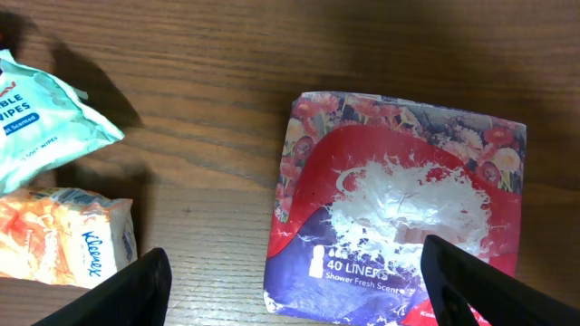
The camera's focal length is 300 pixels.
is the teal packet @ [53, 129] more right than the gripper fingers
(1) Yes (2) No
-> 2
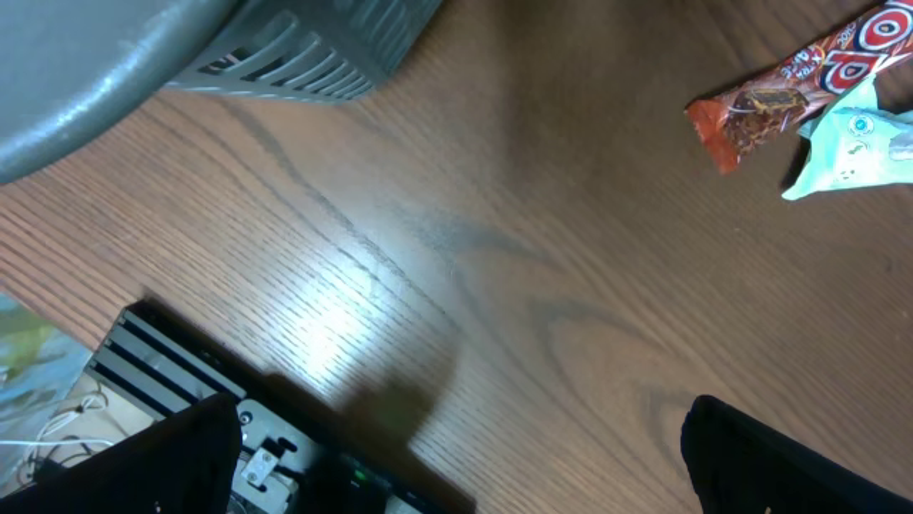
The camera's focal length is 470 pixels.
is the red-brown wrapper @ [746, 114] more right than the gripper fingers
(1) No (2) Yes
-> 2
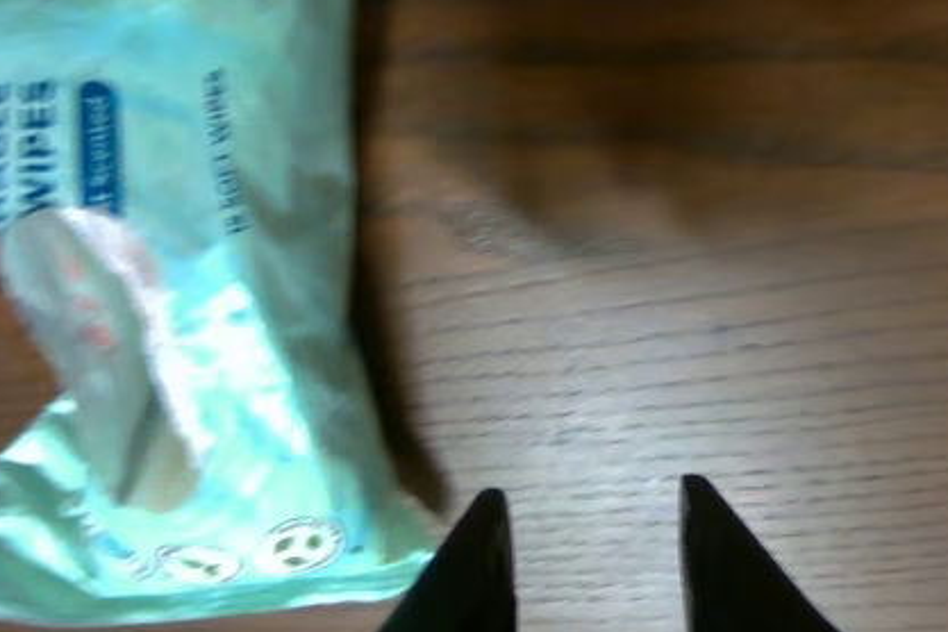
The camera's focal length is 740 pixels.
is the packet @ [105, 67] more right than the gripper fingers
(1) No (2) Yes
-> 1
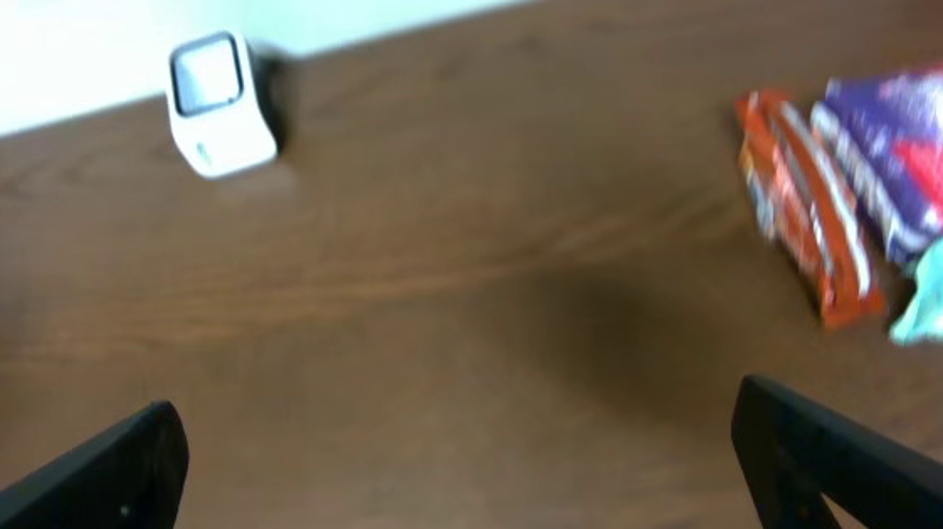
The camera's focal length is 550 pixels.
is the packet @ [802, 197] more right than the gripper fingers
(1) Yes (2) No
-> 1
